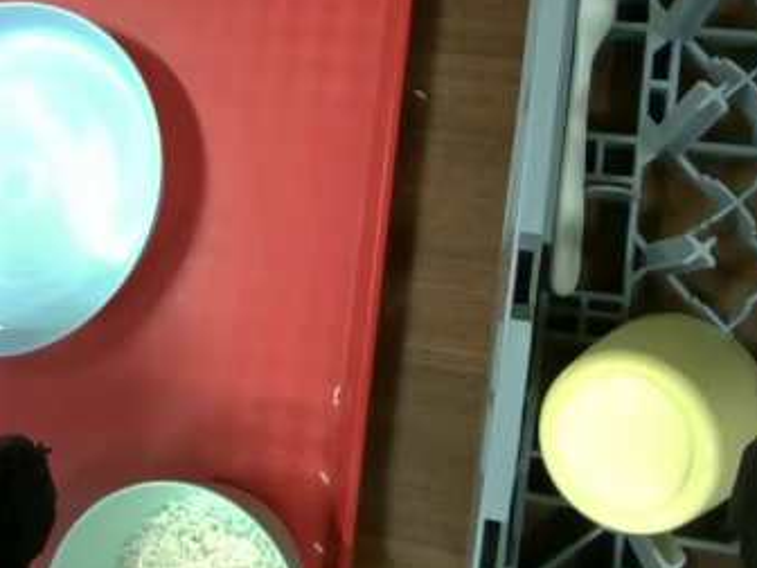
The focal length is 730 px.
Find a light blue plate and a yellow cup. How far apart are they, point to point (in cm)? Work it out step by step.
Light blue plate: at (5, 165), depth ≈ 39.2 cm
Yellow cup: at (656, 409), depth ≈ 22.7 cm
Offset in the image plane ≈ 30.1 cm
Depth offset = 39.2 − 22.7 = 16.5 cm
Total distance = √(offset in the image plane² + depth offset²) = √(30.1² + 16.5²) = 34.3 cm
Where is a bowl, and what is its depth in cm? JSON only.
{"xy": [95, 524], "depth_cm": 31.8}
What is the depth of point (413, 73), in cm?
36.3
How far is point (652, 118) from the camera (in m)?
0.328
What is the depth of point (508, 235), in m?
0.263
